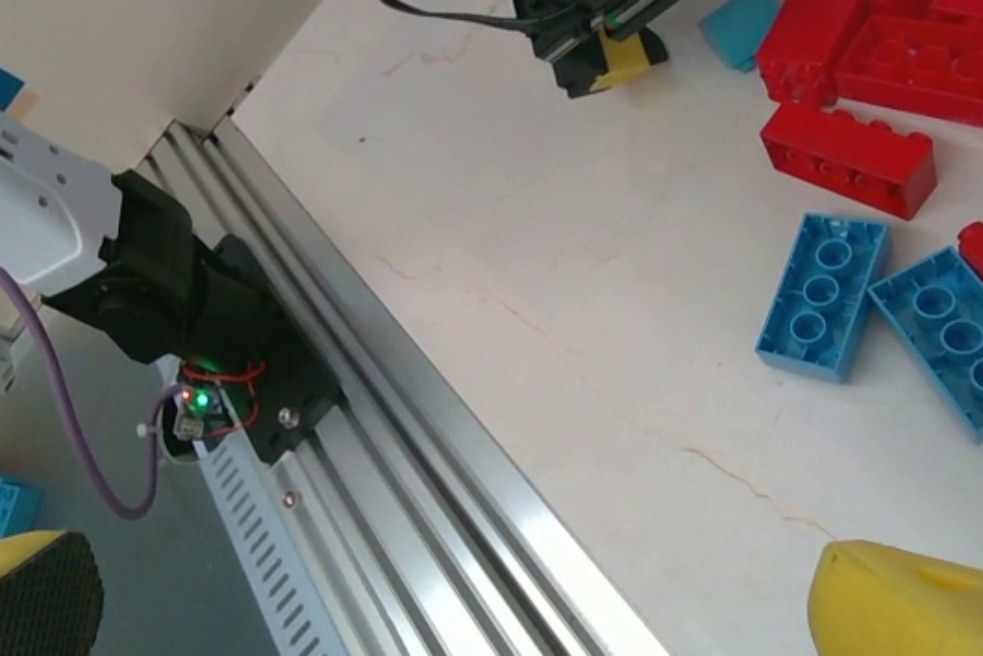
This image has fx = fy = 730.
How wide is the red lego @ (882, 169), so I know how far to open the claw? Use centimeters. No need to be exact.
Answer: 3cm wide.
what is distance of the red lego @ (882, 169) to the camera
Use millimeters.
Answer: Somewhere near 283mm.
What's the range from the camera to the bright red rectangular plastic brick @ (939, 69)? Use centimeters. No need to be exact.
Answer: The camera is 29cm from the bright red rectangular plastic brick @ (939, 69).
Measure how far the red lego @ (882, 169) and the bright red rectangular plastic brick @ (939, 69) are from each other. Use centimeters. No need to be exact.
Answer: Best guess: 5cm.
